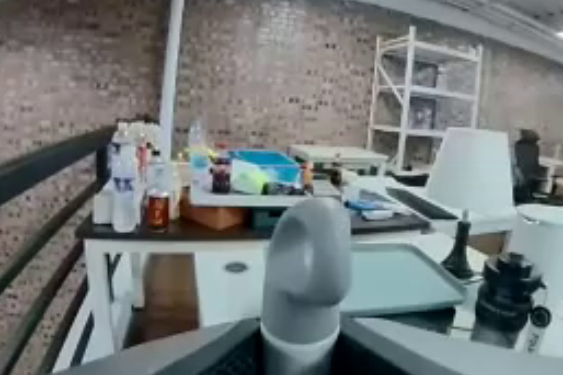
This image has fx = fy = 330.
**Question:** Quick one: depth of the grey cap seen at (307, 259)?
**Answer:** About 8.3 centimetres.

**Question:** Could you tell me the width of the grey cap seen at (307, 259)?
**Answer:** About 2.3 centimetres.

